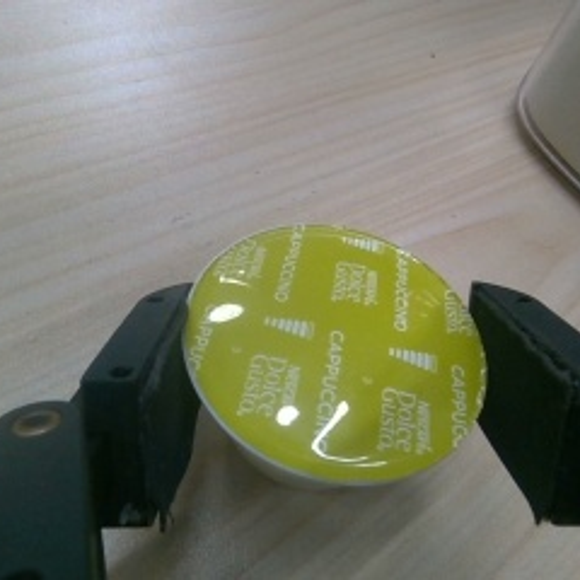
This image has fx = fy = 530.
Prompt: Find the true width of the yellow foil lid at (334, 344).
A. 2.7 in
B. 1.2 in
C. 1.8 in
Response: C

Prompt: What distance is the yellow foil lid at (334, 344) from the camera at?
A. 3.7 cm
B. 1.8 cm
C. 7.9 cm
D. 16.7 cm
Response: C

